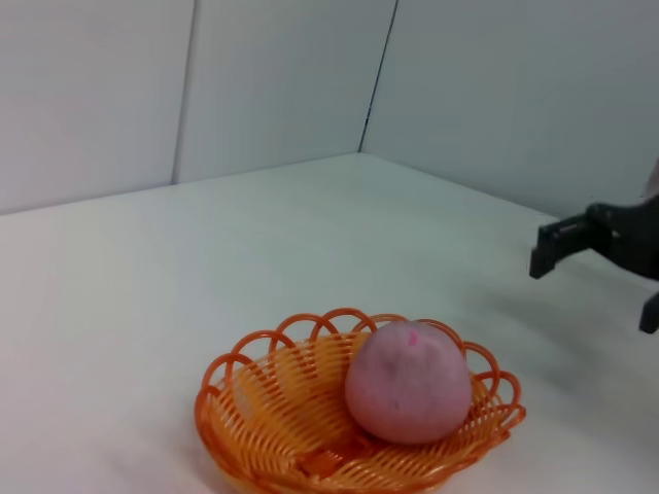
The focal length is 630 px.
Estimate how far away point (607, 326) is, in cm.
51.5
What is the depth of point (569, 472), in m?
0.329
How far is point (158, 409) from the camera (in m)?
0.306
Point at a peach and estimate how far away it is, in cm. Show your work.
Location: (409, 384)
Endpoints: (345, 382), (471, 382)
Apparent size = 471 - 345 = 126 px
True size ≈ 6.1 cm
Depth = focal length · true size / apparent size = 630 · 6.1 / 126 = 30.5 cm
